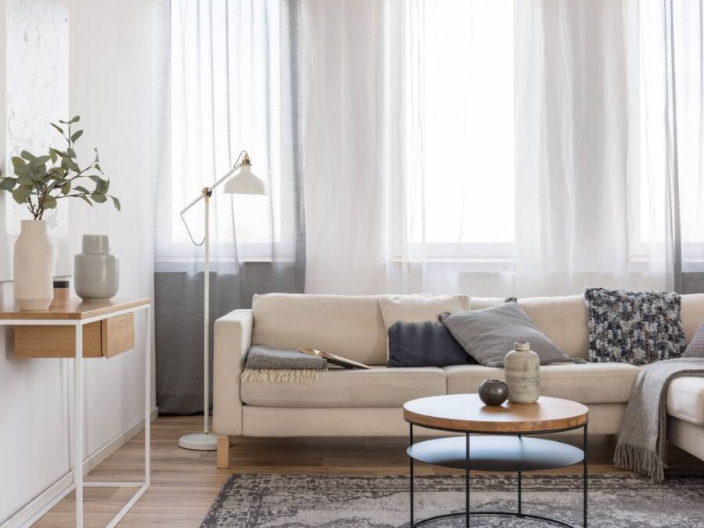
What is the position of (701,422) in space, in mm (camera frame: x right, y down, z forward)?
(1389, 629, 3026)

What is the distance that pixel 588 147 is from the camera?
461 cm

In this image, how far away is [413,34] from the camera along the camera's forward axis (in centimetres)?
462

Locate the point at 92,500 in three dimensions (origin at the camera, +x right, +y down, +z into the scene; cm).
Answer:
(-103, 94, 302)

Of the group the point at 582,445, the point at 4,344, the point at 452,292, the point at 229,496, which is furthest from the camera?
the point at 452,292

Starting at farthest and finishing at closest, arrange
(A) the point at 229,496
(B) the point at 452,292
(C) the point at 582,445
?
1. (B) the point at 452,292
2. (C) the point at 582,445
3. (A) the point at 229,496

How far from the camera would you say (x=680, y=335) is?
12.8ft

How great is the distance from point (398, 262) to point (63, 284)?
234 centimetres

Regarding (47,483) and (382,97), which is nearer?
(47,483)

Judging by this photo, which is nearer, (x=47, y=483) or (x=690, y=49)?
(x=47, y=483)

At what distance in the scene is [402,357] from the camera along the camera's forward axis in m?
3.72

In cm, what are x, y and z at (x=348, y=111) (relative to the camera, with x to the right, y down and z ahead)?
(-2, -93, 462)

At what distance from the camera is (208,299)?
4.16 metres

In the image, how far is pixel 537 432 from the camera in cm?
236

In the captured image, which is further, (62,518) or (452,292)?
(452,292)

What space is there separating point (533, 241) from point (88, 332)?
2866mm

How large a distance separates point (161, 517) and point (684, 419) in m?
2.14

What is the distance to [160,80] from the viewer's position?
461 cm

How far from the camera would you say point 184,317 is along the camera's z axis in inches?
183

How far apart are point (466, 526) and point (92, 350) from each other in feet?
4.57

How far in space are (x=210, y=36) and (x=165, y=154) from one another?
2.52 feet

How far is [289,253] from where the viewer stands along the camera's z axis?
15.3 ft

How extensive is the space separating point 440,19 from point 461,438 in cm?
271
